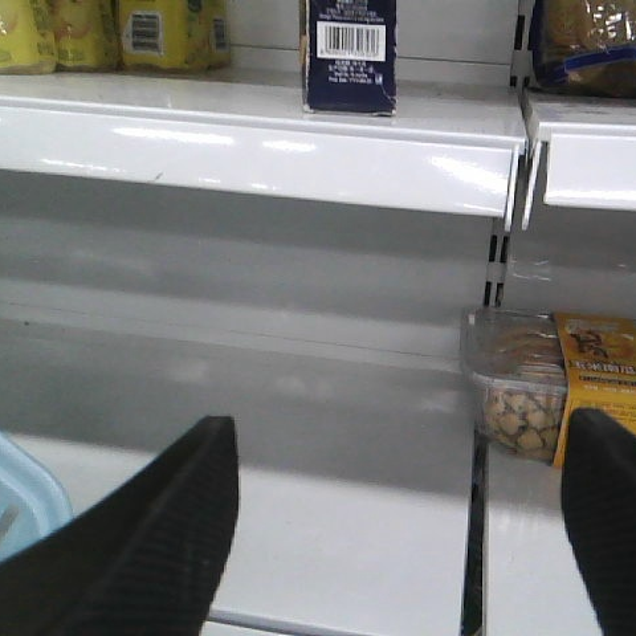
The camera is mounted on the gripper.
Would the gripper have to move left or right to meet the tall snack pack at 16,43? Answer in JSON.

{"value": "left"}

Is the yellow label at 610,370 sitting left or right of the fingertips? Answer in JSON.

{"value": "right"}

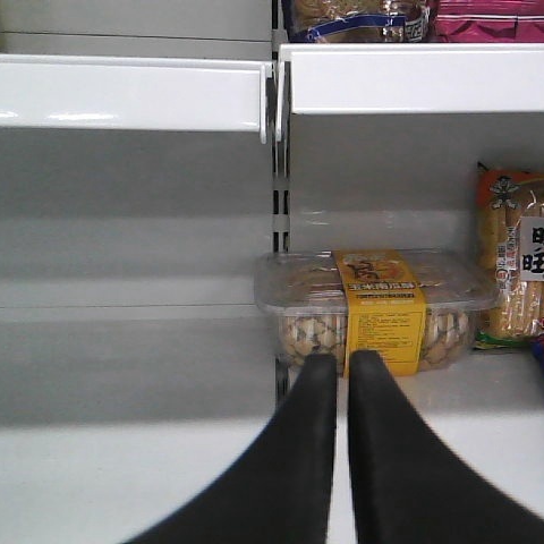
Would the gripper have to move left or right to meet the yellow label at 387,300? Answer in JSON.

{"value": "right"}

